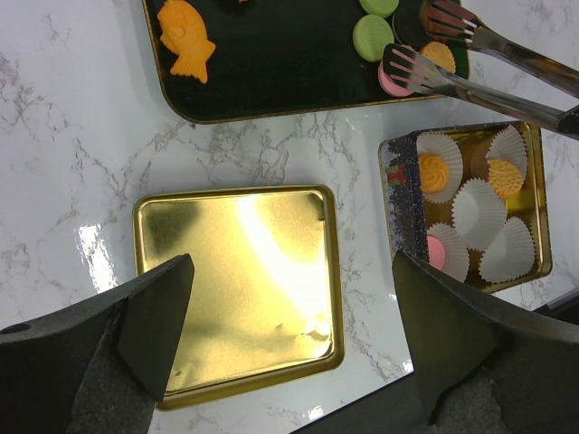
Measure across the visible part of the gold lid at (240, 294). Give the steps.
Physical size ≈ 17.7 cm
Endpoints: (230, 188), (250, 390)
Size in the image = √((250 - 230)² + (390 - 188)²) = 203 px
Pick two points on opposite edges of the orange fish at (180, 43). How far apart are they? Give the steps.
Physical size ≈ 3.3 cm
Endpoints: (166, 48), (207, 35)
Size in the image = √((207 - 166)² + (48 - 35)²) = 43 px
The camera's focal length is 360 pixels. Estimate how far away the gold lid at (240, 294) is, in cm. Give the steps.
Depth = focal length · physical size / size in the image = 360 · 17.7 / 203 = 31.4 cm
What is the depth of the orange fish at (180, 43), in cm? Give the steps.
Depth = focal length · physical size / size in the image = 360 · 3.3 / 43 = 27.6 cm
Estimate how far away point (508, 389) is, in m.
0.068
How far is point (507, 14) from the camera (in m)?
0.426
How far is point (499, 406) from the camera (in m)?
0.072
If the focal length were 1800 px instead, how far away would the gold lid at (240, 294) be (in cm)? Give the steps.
Depth = focal length · physical size / size in the image = 1800 · 17.7 / 203 = 156.9 cm
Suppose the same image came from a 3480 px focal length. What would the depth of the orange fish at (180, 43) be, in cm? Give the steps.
Depth = focal length · physical size / size in the image = 3480 · 3.3 / 43 = 267.1 cm
